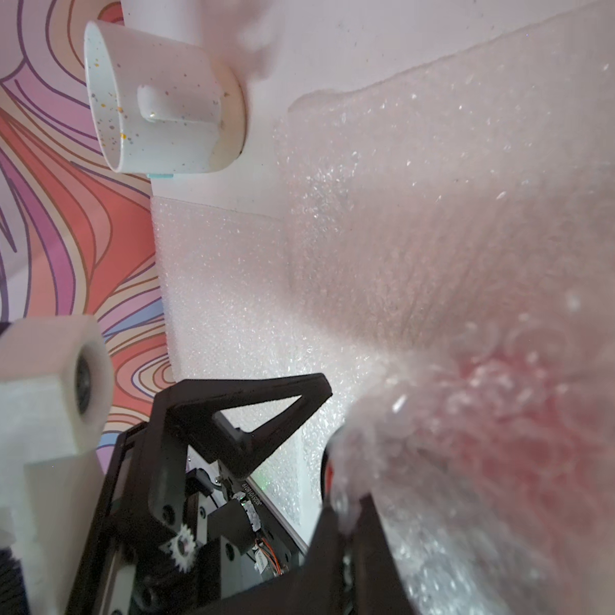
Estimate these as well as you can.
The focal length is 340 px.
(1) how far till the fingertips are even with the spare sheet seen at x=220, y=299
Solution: It's 0.309 m.
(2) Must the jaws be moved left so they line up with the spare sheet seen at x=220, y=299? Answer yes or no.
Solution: Yes.
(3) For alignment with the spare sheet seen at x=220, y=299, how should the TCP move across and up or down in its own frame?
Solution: Move 0.163 m to the left and 0.088 m down.
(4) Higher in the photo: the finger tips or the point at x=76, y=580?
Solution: In the photo, the finger tips appear higher than the point at x=76, y=580.
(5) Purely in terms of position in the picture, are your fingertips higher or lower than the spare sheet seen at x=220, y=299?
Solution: In the picture, the fingertips appear lower than the spare sheet seen at x=220, y=299.
